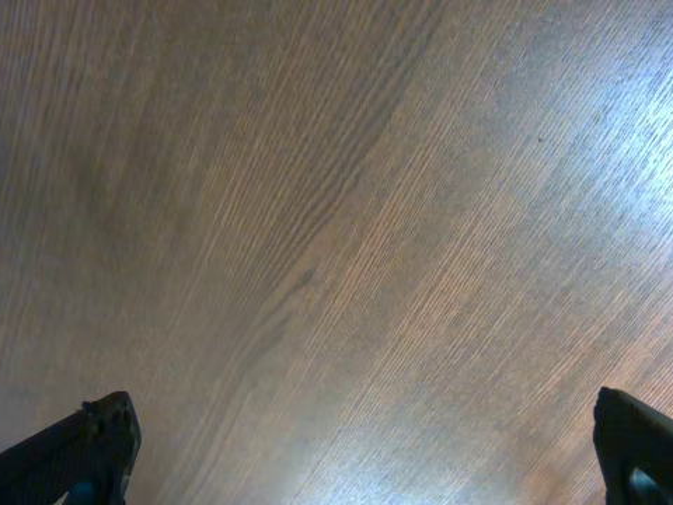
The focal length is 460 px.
Question: Give me the depth of the spot at 372,334.
[a] 18.2 cm
[b] 31.4 cm
Answer: [b]

Question: Give me the depth of the spot at 14,110.
[a] 19.1 cm
[b] 27.9 cm
Answer: [b]

Question: Give me the depth of the spot at 562,86.
[a] 12.6 cm
[b] 24.8 cm
[c] 48.8 cm
Answer: [b]

Question: Give me the depth of the spot at 97,110.
[a] 27.5 cm
[b] 127.9 cm
[c] 59.3 cm
Answer: [a]

Question: Give me the depth of the spot at 661,357.
[a] 30.3 cm
[b] 54.9 cm
Answer: [a]

Question: Give me the depth of the spot at 267,197.
[a] 57.9 cm
[b] 28.5 cm
[c] 117.8 cm
Answer: [b]

Question: Estimate the distance between the camera and the spot at 540,481.
[a] 73.1 cm
[b] 34.9 cm
[c] 16.7 cm
Answer: [b]

